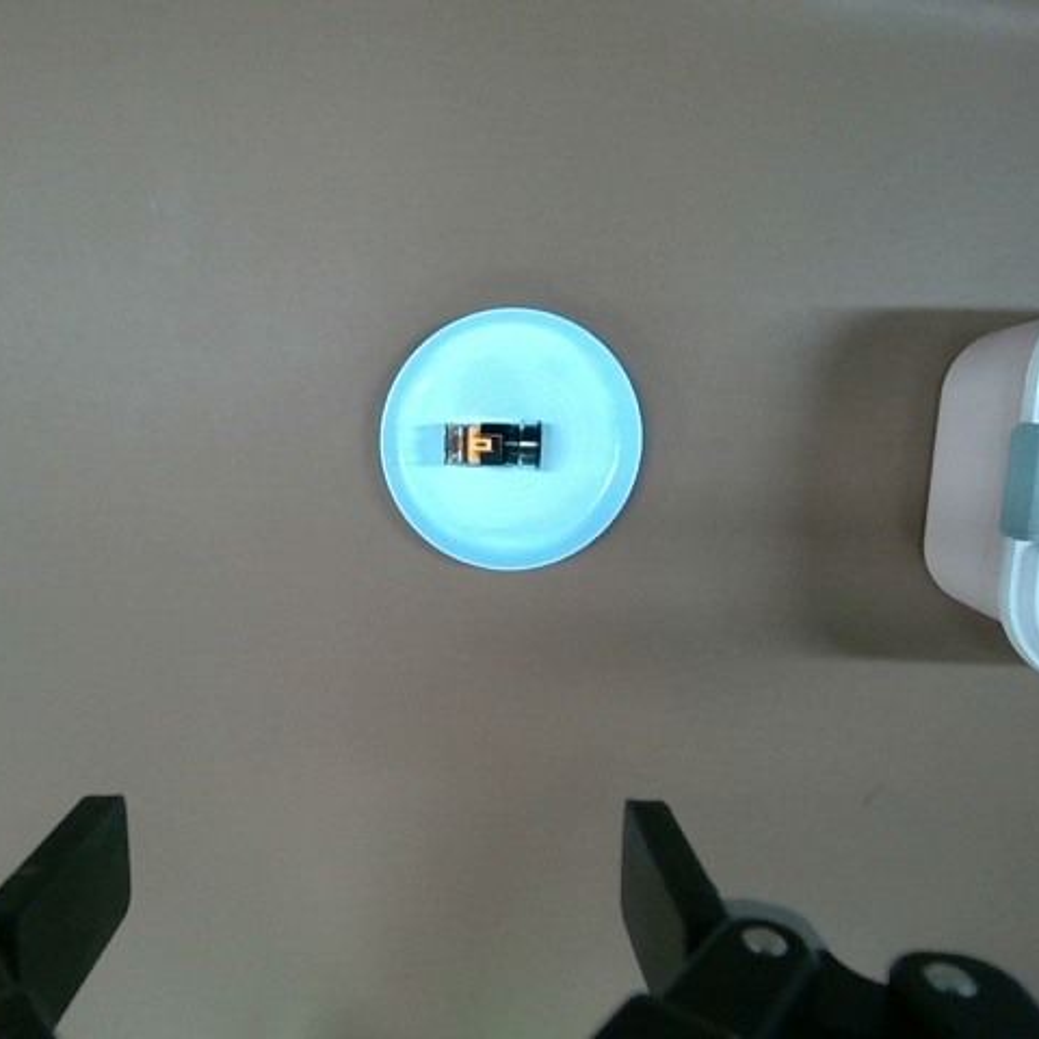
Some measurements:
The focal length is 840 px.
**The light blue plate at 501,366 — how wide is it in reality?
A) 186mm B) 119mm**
A) 186mm

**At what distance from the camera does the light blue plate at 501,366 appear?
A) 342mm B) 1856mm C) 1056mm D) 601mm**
D) 601mm

